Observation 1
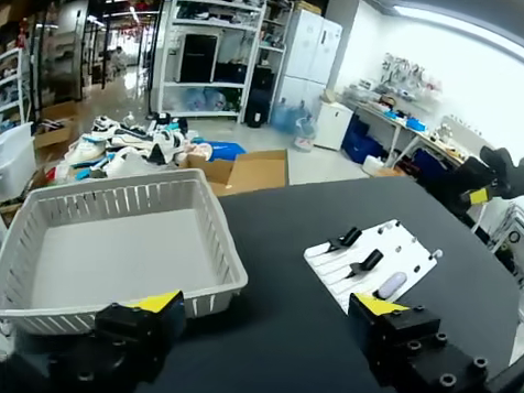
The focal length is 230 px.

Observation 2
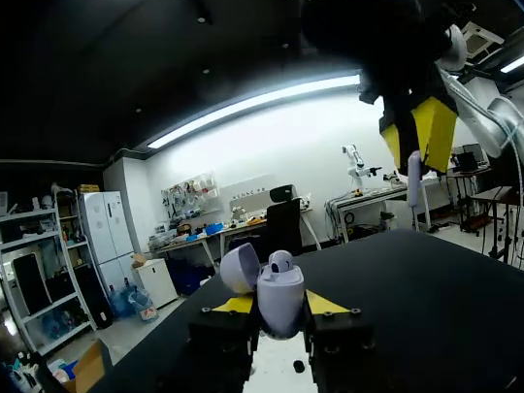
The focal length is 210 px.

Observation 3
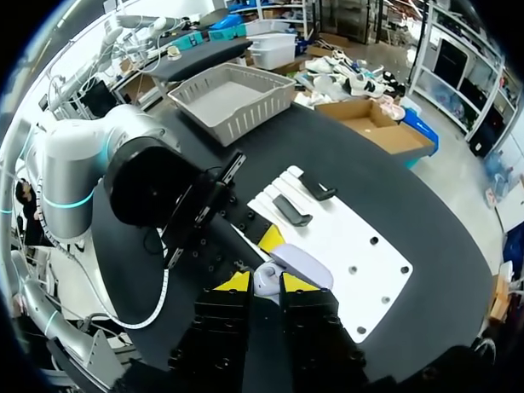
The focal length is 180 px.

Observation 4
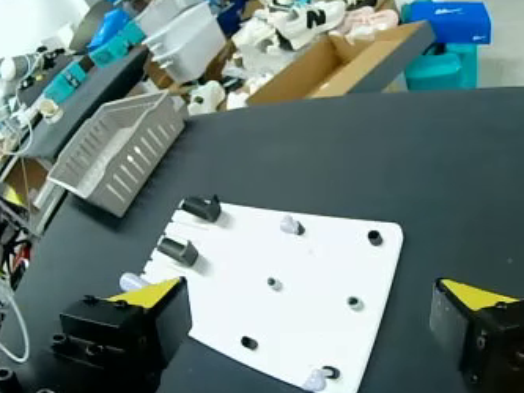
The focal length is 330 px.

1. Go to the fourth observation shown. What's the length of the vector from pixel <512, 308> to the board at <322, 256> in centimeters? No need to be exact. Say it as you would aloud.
Twenty-four centimetres.
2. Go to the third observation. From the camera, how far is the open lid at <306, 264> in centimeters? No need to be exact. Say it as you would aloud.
Ten centimetres.
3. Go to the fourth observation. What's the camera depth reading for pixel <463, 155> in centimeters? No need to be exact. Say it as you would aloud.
Twenty-eight centimetres.
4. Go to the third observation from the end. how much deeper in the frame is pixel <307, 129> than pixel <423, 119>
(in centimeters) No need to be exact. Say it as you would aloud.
Two hundred ninety-seven centimetres.
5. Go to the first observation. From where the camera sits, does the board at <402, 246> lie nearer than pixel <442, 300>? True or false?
False.
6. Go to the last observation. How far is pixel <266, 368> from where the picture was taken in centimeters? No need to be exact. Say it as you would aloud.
Twenty-six centimetres.
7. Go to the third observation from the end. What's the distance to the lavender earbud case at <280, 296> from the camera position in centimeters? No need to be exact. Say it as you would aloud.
Nine centimetres.
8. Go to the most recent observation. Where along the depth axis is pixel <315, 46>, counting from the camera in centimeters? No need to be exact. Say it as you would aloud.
Eighty-six centimetres.
